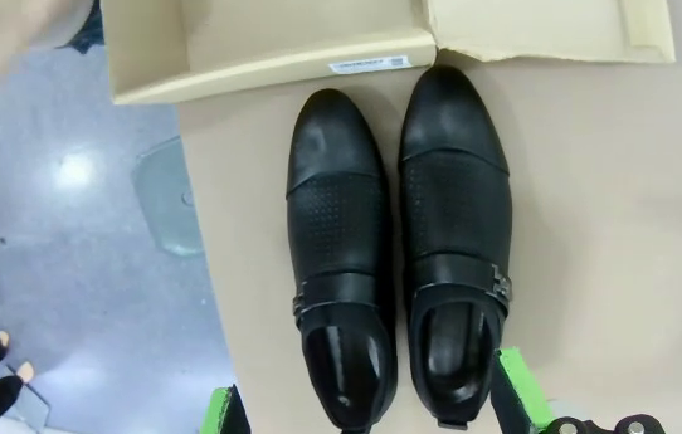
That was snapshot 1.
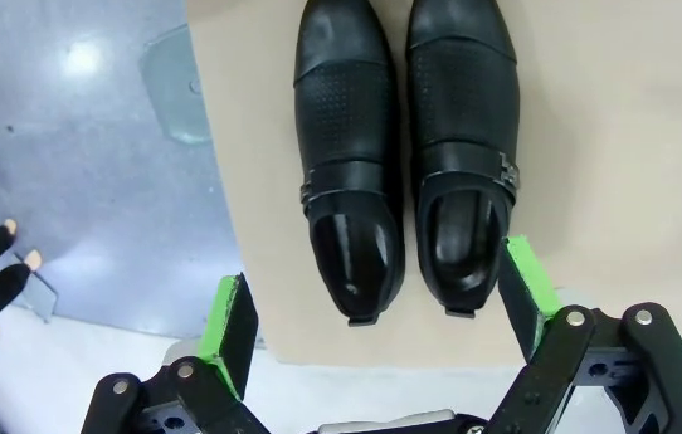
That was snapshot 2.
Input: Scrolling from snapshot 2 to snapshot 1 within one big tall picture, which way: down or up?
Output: up
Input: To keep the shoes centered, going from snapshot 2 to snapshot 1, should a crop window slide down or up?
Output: down
